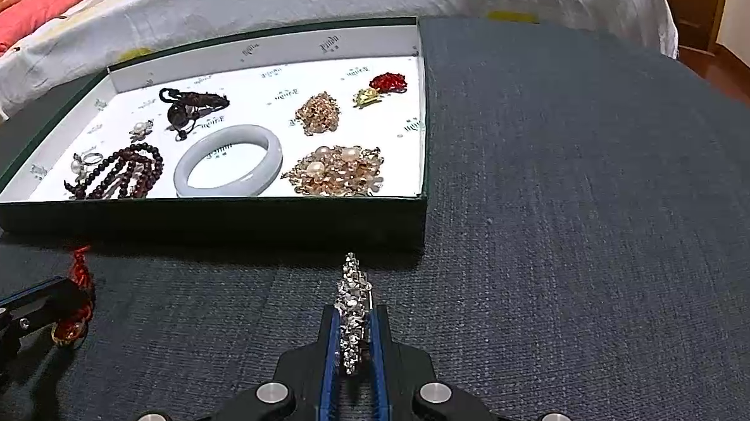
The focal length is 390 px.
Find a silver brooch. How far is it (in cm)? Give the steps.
Position in the image: (353, 303)
Edge pixels: (353, 253), (353, 373)
Apparent size = 373 - 253 = 120 px
Physical size ~ 4.4 cm
Depth = focal length * physical size / apparent size = 390 * 4.4 / 120 = 14.3 cm
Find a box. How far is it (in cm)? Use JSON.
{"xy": [268, 71], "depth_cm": 31.9}
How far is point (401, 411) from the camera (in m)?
0.076
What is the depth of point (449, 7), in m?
0.443
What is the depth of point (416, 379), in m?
0.087
